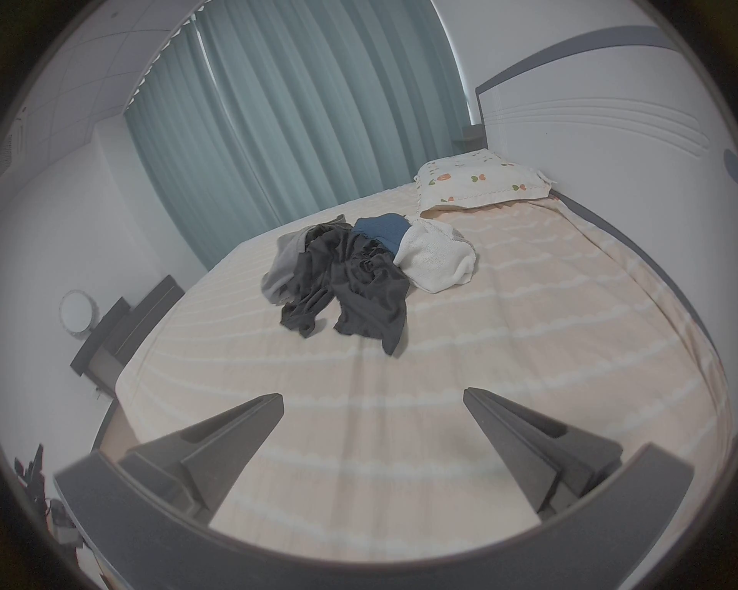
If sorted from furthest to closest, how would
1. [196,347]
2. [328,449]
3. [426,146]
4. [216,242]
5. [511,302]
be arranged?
[216,242], [426,146], [196,347], [511,302], [328,449]

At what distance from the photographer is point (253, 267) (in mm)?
814

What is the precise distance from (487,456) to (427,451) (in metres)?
0.06

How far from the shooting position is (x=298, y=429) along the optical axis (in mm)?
225

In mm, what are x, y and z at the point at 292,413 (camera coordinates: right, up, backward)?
(-107, -167, -246)

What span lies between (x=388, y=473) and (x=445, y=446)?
64mm

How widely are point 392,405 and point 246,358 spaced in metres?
0.32

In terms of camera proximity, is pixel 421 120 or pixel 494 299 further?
pixel 421 120

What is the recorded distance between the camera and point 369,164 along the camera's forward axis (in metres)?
1.28

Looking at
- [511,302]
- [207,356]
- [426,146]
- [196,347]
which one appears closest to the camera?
[511,302]

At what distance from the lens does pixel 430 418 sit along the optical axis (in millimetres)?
190

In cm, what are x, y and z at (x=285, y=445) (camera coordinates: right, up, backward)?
(-10.9, -19.6, -21.1)

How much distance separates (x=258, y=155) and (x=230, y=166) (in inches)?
13.33

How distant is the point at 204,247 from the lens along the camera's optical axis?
207.0cm

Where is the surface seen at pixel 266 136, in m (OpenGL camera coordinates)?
(-0.801, 1.242, -1.190)

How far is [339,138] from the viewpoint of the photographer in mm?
1182

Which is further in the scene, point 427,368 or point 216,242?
point 216,242

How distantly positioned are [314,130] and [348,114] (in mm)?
273

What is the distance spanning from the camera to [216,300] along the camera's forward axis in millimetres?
694

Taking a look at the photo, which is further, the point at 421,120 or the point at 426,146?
the point at 426,146

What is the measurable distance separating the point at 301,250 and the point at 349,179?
3.932 ft

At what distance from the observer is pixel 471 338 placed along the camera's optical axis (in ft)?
0.81

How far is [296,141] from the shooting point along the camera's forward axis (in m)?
1.21
